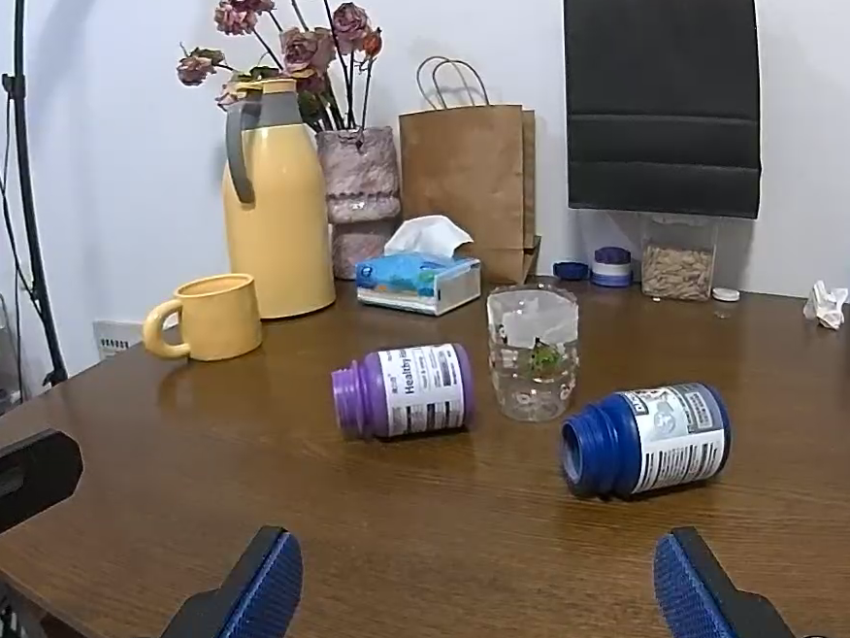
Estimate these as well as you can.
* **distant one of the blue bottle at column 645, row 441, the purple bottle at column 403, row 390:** the purple bottle
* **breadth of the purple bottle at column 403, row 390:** 0.065 meters
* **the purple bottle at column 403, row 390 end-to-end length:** 0.099 meters
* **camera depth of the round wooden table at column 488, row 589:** 0.291 meters
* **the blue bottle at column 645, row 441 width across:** 0.064 meters
